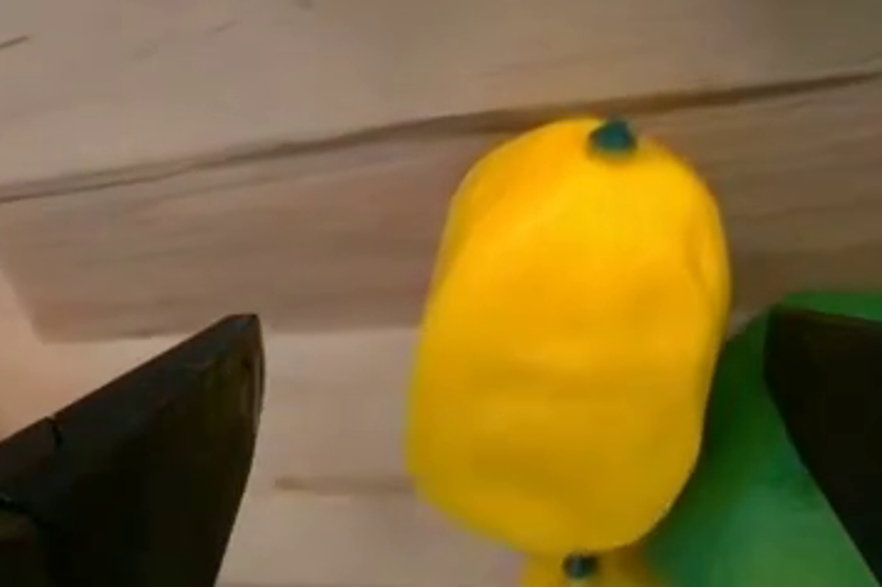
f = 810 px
> To slide the green avocado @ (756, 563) until it touches the yellow lemon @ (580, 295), which way, left or right, must the green avocado be pushed as seen in the image?
left
> When the green avocado is spotted before the yellow lemon during a straight side-to-side glance across the photo, toward which side, left or right, is the glance moving?
left
> If this image loads line by line from the bottom up, which of the yellow lemon or the green avocado appears on screen first?
the green avocado
